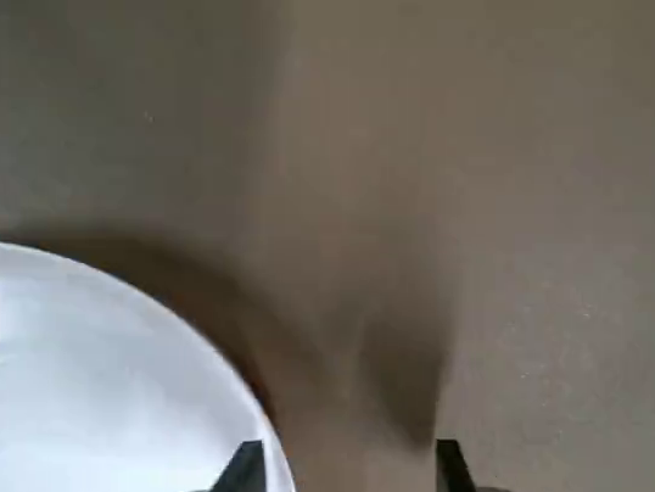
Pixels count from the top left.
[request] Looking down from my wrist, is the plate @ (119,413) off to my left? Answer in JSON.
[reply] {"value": true}
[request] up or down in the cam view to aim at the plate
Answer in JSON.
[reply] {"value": "up"}
